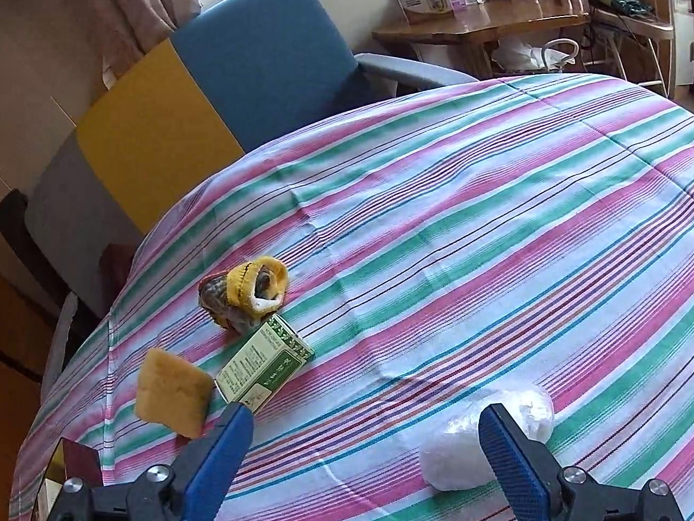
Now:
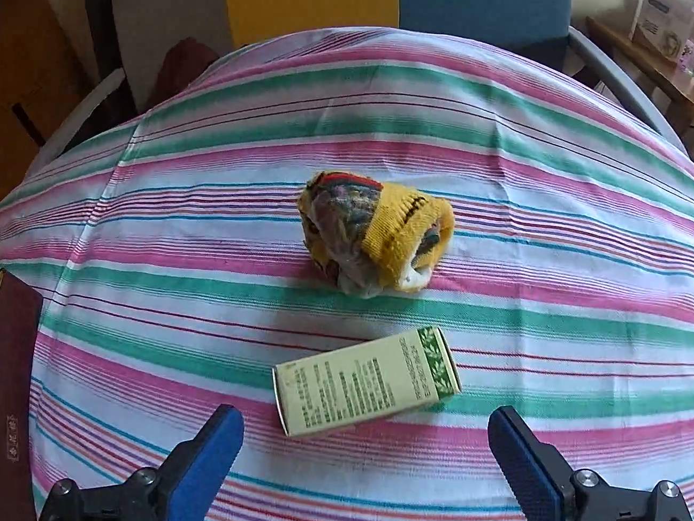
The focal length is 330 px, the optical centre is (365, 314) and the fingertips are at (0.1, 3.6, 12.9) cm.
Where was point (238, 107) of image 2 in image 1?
[160, 277]
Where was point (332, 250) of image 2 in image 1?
[222, 314]
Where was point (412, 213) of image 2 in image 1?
[245, 273]
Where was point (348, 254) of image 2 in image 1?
[227, 311]
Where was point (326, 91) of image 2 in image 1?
[197, 239]
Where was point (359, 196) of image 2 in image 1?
[218, 282]
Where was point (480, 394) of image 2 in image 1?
[331, 337]
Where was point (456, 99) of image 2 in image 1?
[263, 194]
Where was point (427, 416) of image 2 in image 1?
[308, 365]
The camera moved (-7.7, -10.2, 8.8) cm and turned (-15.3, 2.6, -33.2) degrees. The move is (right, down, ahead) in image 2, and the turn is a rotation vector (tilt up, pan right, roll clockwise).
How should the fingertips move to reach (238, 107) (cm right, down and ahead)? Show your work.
In image 1: (160, 277)
Lens distortion: too large to triangulate
Depth: about 22.2 cm
Right of the camera: about -10.7 cm
Down from the camera: about -17.3 cm
From the fingertips = (right, down, depth) - fingertips = (-10.7, -17.3, 22.2) - (0.1, 3.6, 12.9) = (-10.8, -20.9, 9.3) cm
Would closing now pinch that exact spot? no
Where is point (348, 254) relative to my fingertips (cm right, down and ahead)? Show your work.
In image 1: (227, 311)
Lens distortion: small
Without the rotation = (227, 311) rotated by (15.3, -2.6, 33.2) degrees = (252, 136)
Shift in y = 136 - 254 = -118 px
Pixels from centre = 136 - 314 = -178 px
Depth = (focal length * move down - pixels from centre * move ahead) / shift = (330 * (-10.2) - (-178) * 8.8) / (-118) = (-3366 - (-1566.4)) / (-118) = -1799.6 / (-118) = 15.3 cm
Right of the camera = (x - centre x) * depth / focal length = (348 - 365) * 15.3 / 330 = -0.8 cm
Down from the camera = (y - centre y) * depth / focal length = (254 - 314) * 15.3 / 330 = -2.8 cm
From the fingertips = (right, down, depth) - fingertips = (-0.8, -2.8, 15.3) - (0.1, 3.6, 12.9) = (-0.9, -6.4, 2.4) cm
Would closing now pinch that exact spot? no
